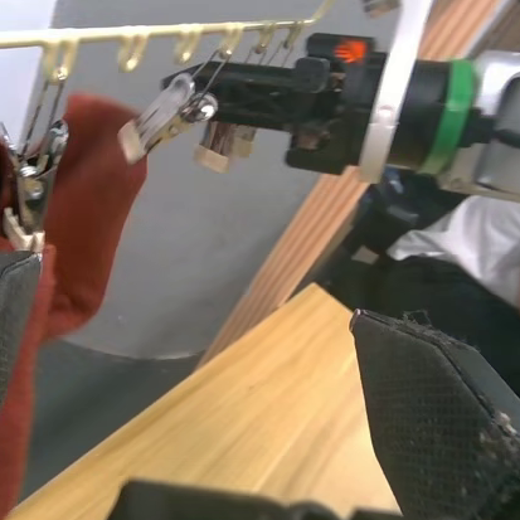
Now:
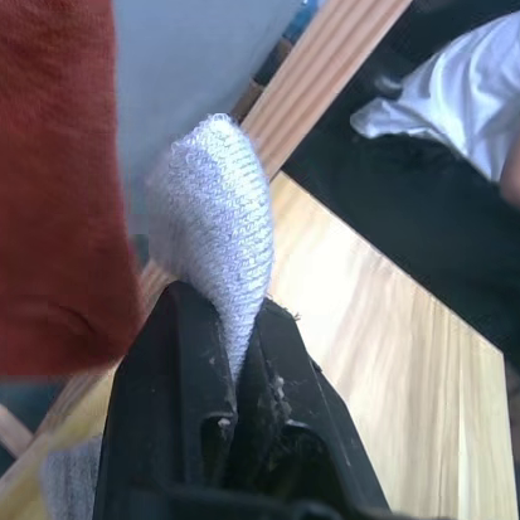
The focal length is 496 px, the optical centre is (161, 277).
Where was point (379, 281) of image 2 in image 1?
hidden
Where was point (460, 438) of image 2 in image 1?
hidden
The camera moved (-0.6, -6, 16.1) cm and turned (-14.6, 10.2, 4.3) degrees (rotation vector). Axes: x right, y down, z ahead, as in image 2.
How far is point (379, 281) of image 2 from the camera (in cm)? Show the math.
Same point in image 1: hidden, so can't triangulate
Depth by eye ≈ 43.4 cm
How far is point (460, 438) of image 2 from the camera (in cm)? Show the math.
Same point in image 1: hidden, so can't triangulate
Depth by eye ≈ 33.4 cm
